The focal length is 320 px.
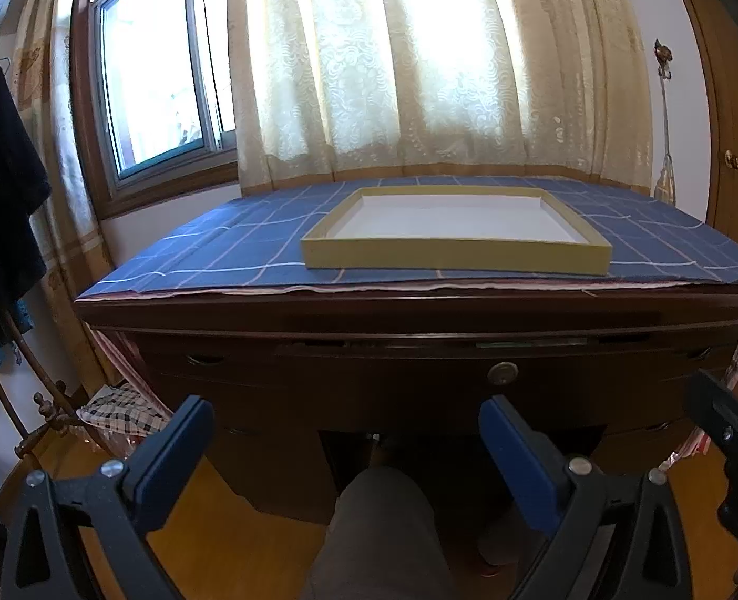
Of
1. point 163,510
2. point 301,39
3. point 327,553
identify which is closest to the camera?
point 163,510

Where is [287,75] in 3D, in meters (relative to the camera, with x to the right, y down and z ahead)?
(-0.187, -0.545, 0.625)

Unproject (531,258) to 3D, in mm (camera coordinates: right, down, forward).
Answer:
(142, -37, 255)

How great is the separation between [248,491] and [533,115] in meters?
1.13

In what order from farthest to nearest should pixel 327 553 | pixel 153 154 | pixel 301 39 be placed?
pixel 153 154 > pixel 301 39 > pixel 327 553

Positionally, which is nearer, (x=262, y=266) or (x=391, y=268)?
(x=391, y=268)

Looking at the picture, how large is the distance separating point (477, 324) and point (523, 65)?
673mm

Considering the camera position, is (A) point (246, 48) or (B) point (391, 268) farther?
(A) point (246, 48)

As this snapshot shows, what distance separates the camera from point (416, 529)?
0.28 metres

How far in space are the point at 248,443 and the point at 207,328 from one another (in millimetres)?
288

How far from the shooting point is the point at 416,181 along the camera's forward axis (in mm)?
691

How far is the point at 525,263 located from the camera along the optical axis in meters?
0.26

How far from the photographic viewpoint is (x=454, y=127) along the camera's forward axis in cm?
66.3

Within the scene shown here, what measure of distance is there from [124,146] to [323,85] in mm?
900

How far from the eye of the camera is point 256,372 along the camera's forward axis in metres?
0.39

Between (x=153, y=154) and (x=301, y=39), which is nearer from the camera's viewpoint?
(x=301, y=39)

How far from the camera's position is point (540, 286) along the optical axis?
0.24 metres

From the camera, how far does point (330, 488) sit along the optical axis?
0.55 m

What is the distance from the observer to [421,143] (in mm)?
698

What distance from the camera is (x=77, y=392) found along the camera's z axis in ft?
3.32

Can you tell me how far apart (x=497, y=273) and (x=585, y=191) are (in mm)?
520

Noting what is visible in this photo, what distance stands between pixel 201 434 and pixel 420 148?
29.91 inches

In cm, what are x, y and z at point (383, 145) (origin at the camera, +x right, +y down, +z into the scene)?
(3.9, -37.1, 71.2)
